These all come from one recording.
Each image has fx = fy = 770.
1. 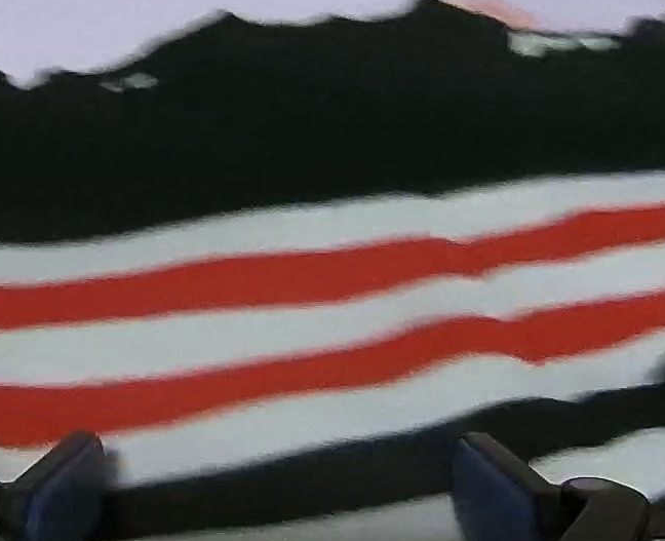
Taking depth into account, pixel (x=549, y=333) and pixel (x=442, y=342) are 0.030 metres apart.
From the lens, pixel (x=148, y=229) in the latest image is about 0.225 metres away.
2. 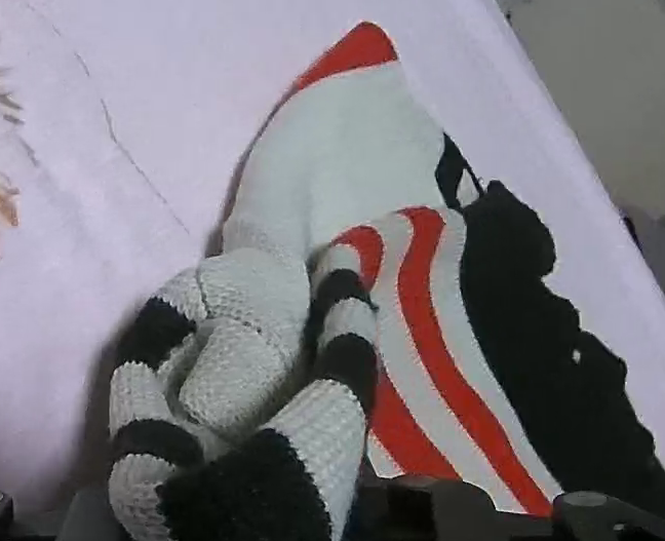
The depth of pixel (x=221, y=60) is 0.200 metres.
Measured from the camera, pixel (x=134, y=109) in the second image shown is 0.163 metres away.
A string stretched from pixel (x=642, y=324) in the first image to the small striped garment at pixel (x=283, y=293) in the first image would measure 0.101 metres.
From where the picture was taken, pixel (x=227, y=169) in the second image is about 0.181 metres away.
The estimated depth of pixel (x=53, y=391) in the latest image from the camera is 0.120 metres.
